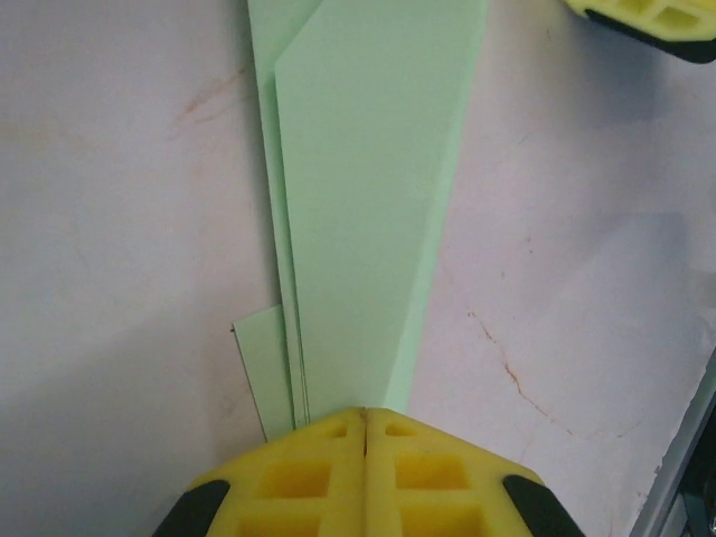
(1) Is the surface at column 461, row 317 more distant from the camera than 0.05 metres?
Solution: yes
(2) Is the surface at column 690, row 154 more distant from the camera than 0.1 metres?
Solution: yes
(3) Is the surface at column 147, row 414 more distant from the camera than 0.04 metres?
Solution: yes
(4) Is the plane @ column 369, row 201 more distant from the camera than 0.038 metres?
Solution: yes
(5) Is the surface at column 565, row 371 more distant from the camera than 0.27 metres?
Solution: no
(6) Is the surface at column 358, row 286 more distant from the camera than 0.2 metres?
Solution: no
(7) Quick check: how far is the plane @ column 369, row 201 from the surface at column 690, row 154?
Solution: approximately 0.200 metres
